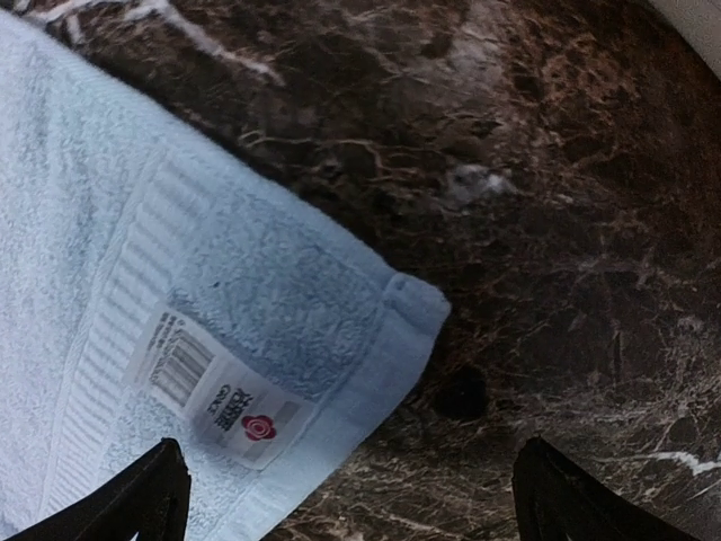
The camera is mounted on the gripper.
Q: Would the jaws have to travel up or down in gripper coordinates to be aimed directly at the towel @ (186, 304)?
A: Up
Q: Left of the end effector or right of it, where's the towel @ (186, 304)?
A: Left
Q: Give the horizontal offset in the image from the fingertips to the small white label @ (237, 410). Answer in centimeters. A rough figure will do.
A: Left: 3 cm
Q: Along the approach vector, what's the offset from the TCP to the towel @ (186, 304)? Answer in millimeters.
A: 19 mm
